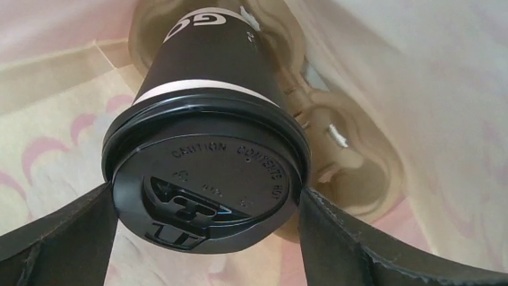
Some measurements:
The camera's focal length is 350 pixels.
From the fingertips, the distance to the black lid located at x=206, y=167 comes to 0.03 m.
